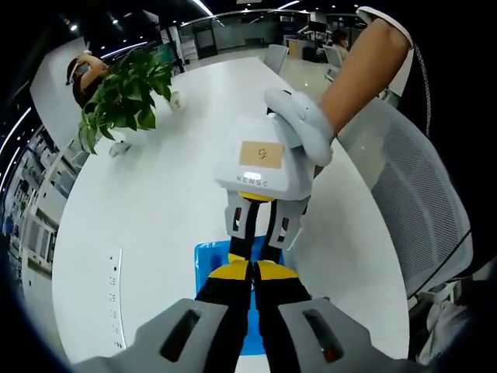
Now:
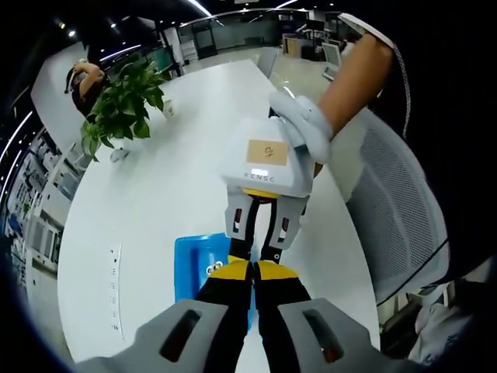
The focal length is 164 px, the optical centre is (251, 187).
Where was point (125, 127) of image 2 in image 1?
[129, 115]
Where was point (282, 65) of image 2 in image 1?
[283, 66]
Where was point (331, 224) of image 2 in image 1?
[364, 221]
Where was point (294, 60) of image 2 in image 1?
[296, 61]
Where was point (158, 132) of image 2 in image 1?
[164, 124]
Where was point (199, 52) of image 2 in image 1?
[199, 52]
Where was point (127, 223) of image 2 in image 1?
[129, 223]
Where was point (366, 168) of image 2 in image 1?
[390, 164]
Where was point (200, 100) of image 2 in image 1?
[208, 94]
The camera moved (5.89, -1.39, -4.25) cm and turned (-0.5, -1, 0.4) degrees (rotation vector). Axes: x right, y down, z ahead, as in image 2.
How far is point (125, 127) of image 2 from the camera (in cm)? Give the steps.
In image 1: (129, 115)
Lens distortion: too large to triangulate
Estimated depth: about 39.0 cm
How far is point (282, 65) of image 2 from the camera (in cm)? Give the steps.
In image 1: (283, 66)
Lens distortion: too large to triangulate
Estimated depth: about 328.8 cm
